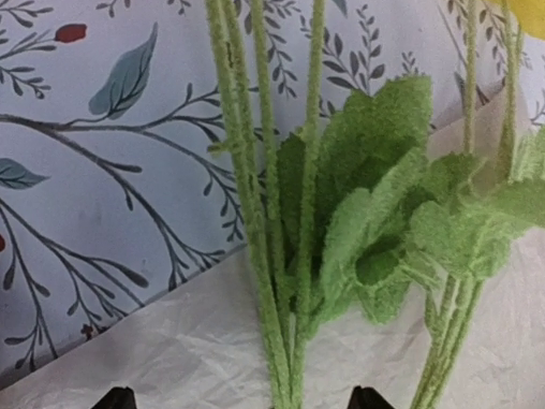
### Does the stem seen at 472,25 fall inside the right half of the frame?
Yes

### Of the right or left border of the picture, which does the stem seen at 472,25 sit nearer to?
Right

